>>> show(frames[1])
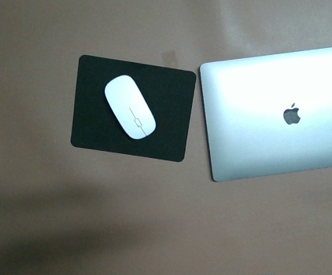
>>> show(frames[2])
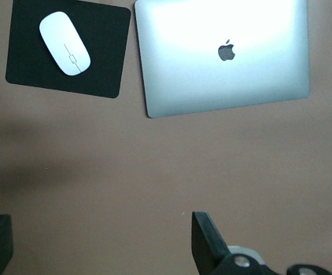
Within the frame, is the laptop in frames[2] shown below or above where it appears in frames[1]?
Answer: above
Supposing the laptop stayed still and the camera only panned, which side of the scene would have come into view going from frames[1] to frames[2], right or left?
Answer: right
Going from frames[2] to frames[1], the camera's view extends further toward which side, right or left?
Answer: left
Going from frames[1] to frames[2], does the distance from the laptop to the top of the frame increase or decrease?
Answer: decrease
